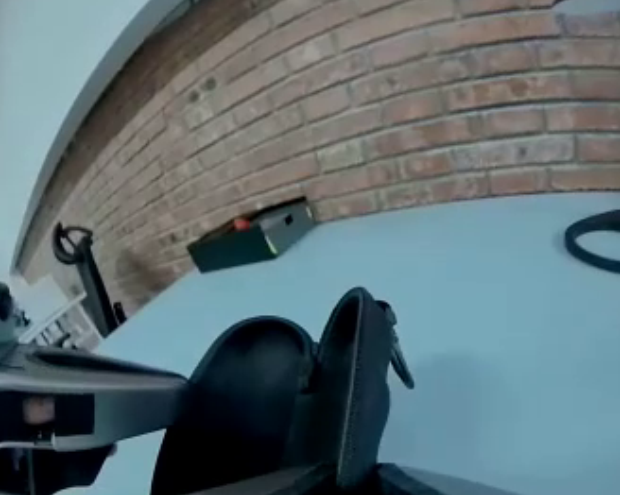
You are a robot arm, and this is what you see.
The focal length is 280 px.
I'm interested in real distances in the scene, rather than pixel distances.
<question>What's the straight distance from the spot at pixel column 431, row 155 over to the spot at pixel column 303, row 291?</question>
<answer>Just about 39.7 centimeters.</answer>
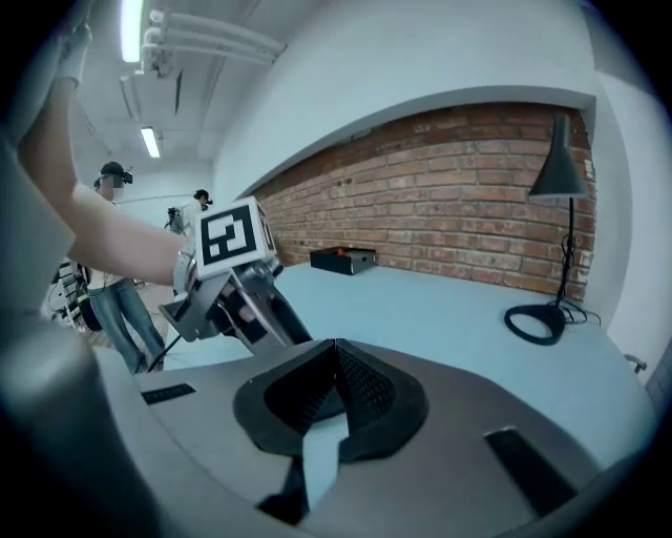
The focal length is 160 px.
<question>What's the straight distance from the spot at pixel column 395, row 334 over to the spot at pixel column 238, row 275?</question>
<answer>Just about 28.7 centimeters.</answer>
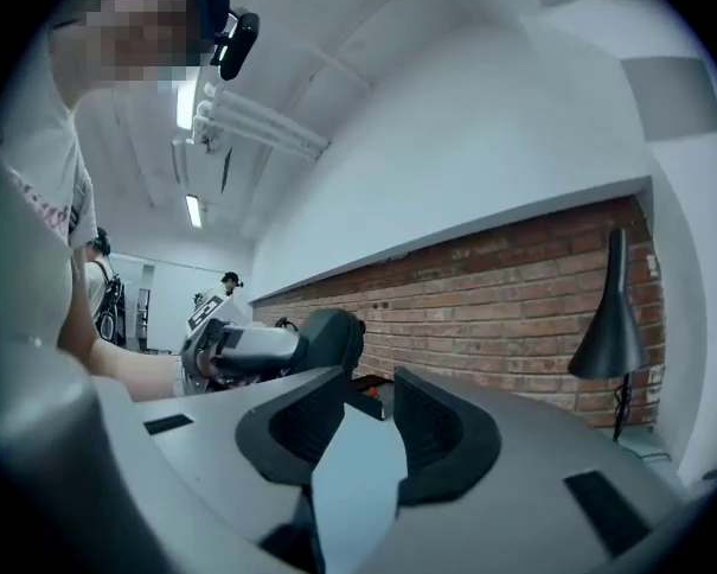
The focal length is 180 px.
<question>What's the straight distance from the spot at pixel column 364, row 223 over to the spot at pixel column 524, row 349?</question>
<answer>Just about 86.3 centimeters.</answer>
